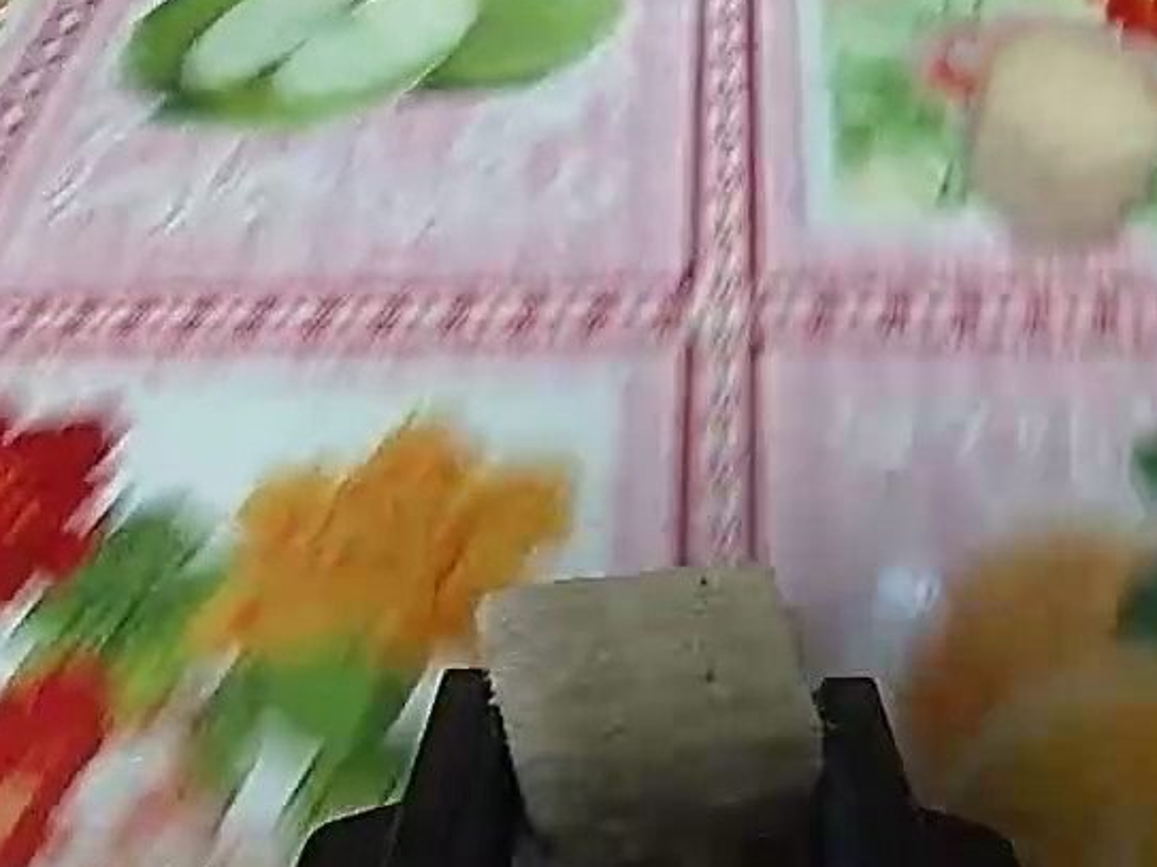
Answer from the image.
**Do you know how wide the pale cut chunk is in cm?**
About 2.6 cm.

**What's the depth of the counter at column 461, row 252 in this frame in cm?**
About 17.6 cm.

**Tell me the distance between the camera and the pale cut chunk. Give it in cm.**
About 10.6 cm.

